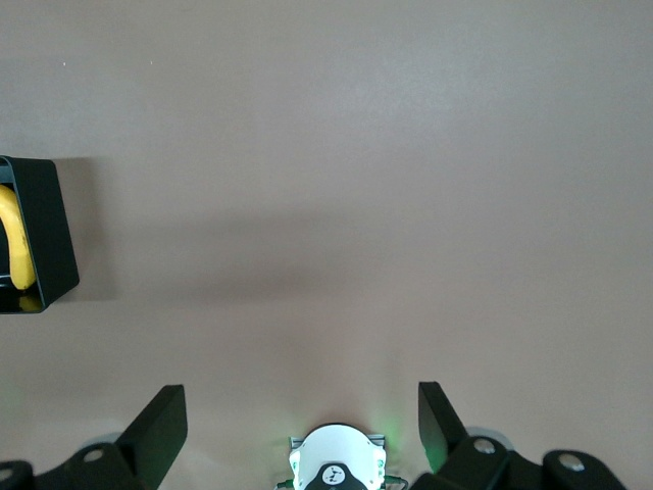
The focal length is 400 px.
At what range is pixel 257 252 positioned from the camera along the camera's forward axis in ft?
2.23

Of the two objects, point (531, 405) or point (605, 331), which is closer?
point (605, 331)

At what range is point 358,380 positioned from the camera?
0.74m

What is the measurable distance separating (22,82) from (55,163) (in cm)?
13.1

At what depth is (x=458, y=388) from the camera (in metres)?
0.73

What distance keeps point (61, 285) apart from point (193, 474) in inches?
18.47

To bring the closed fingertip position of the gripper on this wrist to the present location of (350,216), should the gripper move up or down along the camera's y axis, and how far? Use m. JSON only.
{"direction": "up", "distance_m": 0.109}

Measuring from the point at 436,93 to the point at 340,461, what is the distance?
635mm

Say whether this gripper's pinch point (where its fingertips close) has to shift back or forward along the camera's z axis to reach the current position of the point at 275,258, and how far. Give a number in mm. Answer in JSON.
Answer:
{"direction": "forward", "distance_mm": 518}

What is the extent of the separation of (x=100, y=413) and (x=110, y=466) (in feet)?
2.76

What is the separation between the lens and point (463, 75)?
592 millimetres

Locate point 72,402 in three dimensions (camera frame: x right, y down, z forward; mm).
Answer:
(-510, 311, 779)

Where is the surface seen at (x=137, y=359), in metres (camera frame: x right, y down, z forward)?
(-0.365, 0.216, 0.747)

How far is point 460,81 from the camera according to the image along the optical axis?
1.951ft

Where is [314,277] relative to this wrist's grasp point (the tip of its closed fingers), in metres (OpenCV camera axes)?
(-0.014, -0.007, 0.523)

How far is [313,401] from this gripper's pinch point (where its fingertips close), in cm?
63.6

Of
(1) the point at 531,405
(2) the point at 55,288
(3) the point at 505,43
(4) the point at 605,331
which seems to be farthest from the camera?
(1) the point at 531,405

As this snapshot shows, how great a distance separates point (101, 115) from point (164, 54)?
0.14 m

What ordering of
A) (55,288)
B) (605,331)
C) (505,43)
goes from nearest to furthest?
(505,43) < (55,288) < (605,331)

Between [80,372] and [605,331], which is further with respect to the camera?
[80,372]

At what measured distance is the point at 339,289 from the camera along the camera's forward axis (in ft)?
2.27

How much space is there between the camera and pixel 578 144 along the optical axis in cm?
61.0

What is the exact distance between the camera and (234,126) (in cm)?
62.7

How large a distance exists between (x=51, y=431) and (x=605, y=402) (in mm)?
1086

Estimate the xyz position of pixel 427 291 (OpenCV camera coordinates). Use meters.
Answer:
(0.170, 0.078, 0.684)

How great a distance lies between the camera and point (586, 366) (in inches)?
27.86

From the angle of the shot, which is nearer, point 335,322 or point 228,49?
point 228,49
